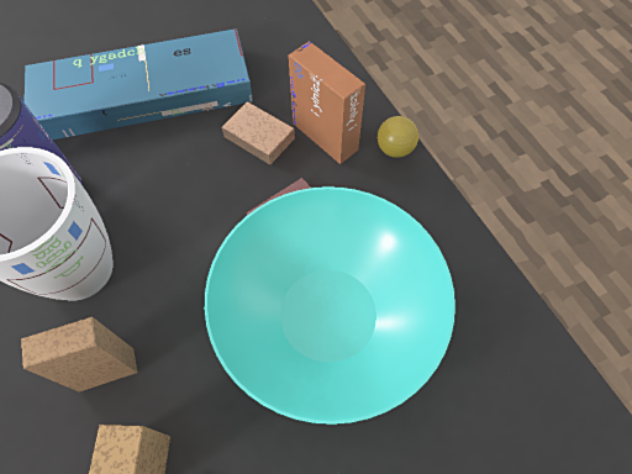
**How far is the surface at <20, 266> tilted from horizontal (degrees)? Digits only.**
89

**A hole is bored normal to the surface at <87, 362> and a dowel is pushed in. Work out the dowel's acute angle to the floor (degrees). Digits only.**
0

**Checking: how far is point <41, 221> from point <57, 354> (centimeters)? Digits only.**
15

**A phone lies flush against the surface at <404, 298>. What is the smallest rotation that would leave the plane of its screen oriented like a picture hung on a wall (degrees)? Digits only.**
51

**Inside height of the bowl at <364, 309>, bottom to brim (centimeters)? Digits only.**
5

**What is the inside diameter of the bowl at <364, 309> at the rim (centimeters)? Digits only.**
19

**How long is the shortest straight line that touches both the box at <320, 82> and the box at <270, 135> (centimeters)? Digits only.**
1

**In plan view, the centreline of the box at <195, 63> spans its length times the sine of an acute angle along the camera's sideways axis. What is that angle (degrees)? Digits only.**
77

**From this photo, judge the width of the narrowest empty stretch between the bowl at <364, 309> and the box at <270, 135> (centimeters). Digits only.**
8

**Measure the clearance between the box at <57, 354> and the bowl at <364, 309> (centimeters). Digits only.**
7

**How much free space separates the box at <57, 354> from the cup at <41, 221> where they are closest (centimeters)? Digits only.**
4

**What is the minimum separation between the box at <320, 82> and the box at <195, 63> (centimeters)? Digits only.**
5

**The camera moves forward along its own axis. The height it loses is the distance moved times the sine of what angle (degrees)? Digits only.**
63

